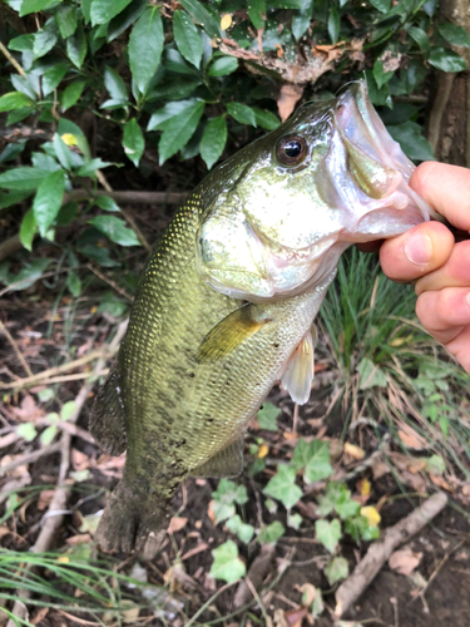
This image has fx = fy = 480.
the green leaf @ <146, 48> - width ... 32 mm
the green leaf @ <146, 48> length ... 84 mm
the green leaf @ <146, 48>–the fallen branch @ <386, 551> distance ... 611 mm
camera range to the green leaf @ <146, 48> ... 471 mm
camera depth of the fallen branch @ <386, 551> ... 571 mm
